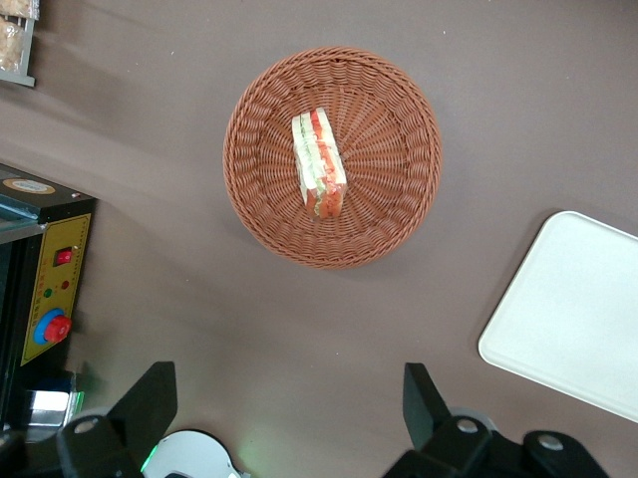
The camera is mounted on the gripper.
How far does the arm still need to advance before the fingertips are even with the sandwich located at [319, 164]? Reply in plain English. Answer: The along-axis distance from the fingertips to the sandwich located at [319, 164] works out to 317 mm.
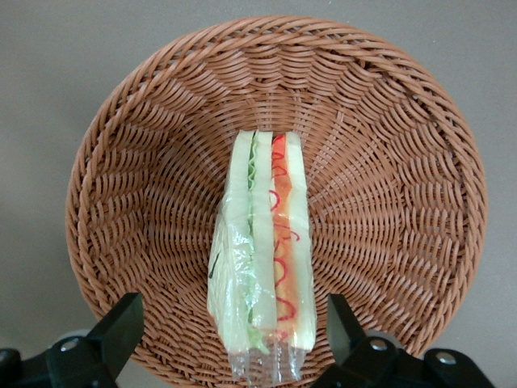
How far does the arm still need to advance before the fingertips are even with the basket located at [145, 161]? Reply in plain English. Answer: The along-axis distance from the fingertips to the basket located at [145, 161] works out to 91 mm.
